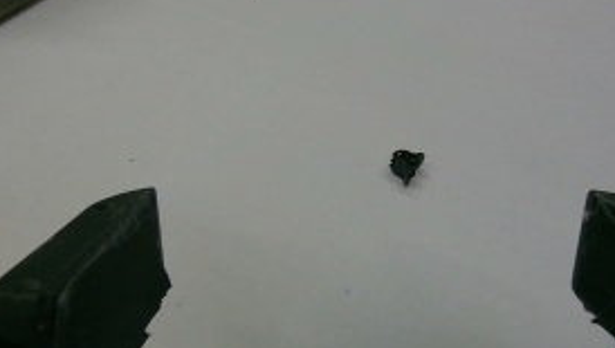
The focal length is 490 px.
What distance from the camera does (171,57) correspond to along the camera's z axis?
0.275 m

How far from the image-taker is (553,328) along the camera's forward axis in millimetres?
166

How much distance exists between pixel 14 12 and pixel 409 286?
288mm

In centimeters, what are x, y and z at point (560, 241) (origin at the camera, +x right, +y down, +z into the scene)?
(10.1, 2.7, 19.0)

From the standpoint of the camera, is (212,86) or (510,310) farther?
(212,86)

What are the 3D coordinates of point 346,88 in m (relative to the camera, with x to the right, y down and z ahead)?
(0.021, -0.044, 0.254)

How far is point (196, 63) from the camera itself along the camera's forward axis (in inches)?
10.64

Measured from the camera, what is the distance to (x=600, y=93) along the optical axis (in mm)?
250

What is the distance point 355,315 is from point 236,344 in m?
0.042

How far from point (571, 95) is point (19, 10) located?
326mm

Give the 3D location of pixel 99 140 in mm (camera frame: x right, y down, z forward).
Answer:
(-97, -16, 232)

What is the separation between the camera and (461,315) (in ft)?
0.560

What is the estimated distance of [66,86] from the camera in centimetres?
25.9

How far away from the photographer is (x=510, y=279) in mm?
180

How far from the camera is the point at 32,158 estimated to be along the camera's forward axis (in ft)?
0.739

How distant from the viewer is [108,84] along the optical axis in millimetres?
259

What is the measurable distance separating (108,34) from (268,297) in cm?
19.7

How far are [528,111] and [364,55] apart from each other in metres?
0.092

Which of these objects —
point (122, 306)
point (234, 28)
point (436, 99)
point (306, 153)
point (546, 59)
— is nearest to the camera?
point (122, 306)

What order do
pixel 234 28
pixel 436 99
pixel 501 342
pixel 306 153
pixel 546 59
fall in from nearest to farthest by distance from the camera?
pixel 501 342, pixel 306 153, pixel 436 99, pixel 546 59, pixel 234 28

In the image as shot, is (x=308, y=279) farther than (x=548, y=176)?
No

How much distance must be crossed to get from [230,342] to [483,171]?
130 millimetres

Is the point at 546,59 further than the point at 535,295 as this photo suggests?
Yes
